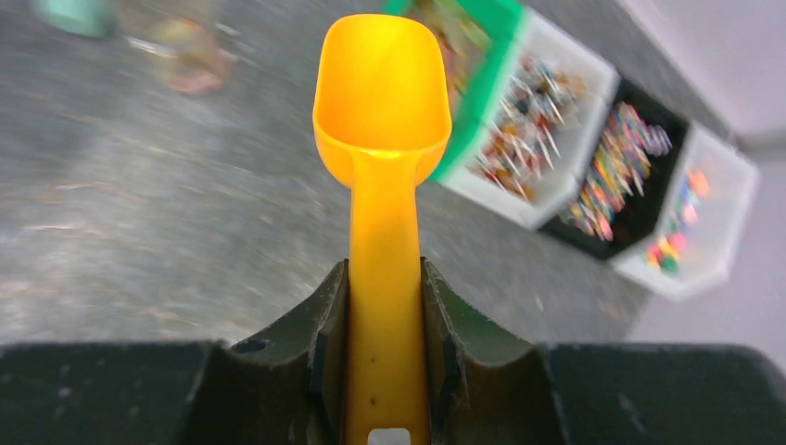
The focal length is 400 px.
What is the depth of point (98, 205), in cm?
34.9
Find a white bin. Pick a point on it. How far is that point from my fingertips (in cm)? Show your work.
Where the fingertips would meet: pixel (386, 269), depth ≈ 15.0 cm
White bin: pixel (711, 157), depth ≈ 48.1 cm
Forward = object depth - fingertip depth = 48.1 - 15.0 = 33.1 cm
Right of the fingertips ≈ 38.9 cm
Down from the fingertips ≈ -9.8 cm
Distance = sqrt(forward^2 + right^2 + down^2) = sqrt(33.1^2 + 38.9^2 + (-9.8)^2) = 52.0 cm
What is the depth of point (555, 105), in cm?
43.7
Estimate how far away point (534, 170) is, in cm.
44.6
